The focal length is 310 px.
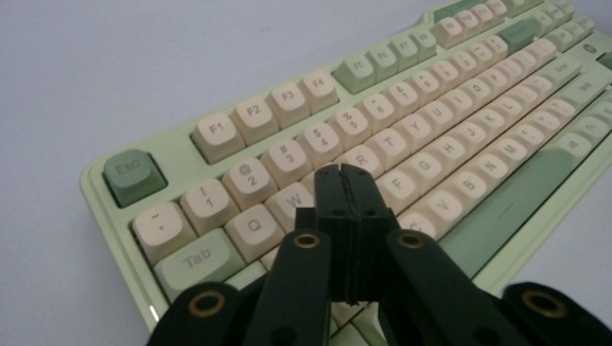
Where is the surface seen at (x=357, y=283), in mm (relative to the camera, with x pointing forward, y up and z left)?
(77, -27, -13)

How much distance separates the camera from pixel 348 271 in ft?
0.254

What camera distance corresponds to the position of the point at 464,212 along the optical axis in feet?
0.449

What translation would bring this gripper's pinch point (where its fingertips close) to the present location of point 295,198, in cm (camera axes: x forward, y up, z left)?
(1.5, -0.3, 1.4)

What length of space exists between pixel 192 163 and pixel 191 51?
0.128m

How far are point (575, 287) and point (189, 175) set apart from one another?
0.621 feet

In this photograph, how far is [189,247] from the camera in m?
0.112

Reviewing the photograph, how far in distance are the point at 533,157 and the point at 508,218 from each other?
0.052m

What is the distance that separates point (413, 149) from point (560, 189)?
0.076 metres

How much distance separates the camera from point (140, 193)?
4.82 inches

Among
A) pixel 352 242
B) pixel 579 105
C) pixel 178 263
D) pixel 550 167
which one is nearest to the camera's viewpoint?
pixel 352 242

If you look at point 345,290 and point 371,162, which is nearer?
point 345,290

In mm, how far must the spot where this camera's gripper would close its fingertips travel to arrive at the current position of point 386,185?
36

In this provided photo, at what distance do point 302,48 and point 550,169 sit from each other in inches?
7.06

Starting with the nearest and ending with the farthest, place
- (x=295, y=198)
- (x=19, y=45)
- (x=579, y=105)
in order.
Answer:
(x=295, y=198)
(x=579, y=105)
(x=19, y=45)

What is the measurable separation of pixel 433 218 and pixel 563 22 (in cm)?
23.1

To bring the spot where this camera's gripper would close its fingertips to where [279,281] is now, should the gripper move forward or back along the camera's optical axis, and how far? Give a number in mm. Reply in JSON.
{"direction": "back", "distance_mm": 56}

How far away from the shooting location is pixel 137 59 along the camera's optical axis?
0.216 m

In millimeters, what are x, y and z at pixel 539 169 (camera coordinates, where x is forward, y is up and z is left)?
(155, 2, -116)

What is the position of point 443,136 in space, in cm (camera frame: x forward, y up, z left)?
(16.2, 1.9, -7.1)

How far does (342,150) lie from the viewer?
15.0cm

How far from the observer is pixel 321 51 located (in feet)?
0.793

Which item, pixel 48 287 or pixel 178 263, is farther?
pixel 48 287

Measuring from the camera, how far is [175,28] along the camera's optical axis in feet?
0.787

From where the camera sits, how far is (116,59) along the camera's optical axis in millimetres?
214

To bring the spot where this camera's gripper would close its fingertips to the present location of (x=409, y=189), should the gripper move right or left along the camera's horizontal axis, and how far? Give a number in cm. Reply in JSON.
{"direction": "right", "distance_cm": 3.6}
